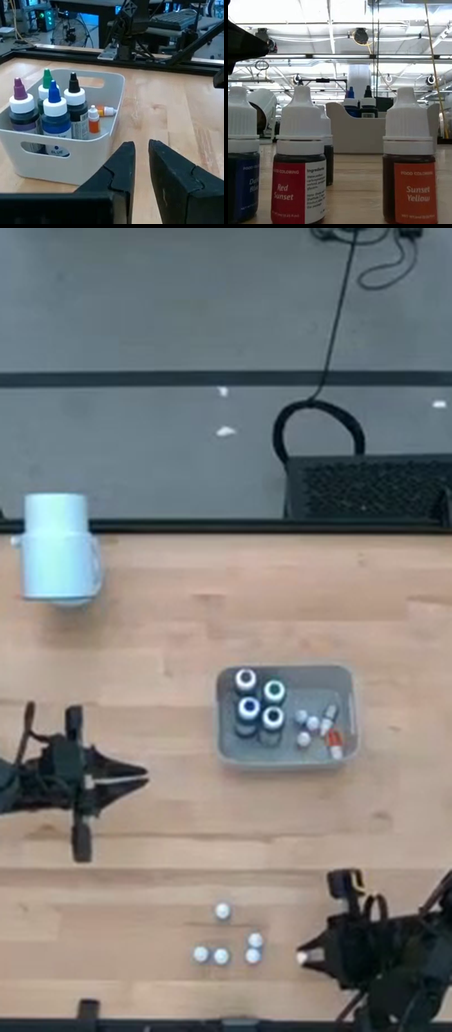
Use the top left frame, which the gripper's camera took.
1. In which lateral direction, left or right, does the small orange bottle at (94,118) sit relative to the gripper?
Left, that's it.
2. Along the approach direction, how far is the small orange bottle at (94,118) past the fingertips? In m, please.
Roughly 0.221 meters ahead of the tips.
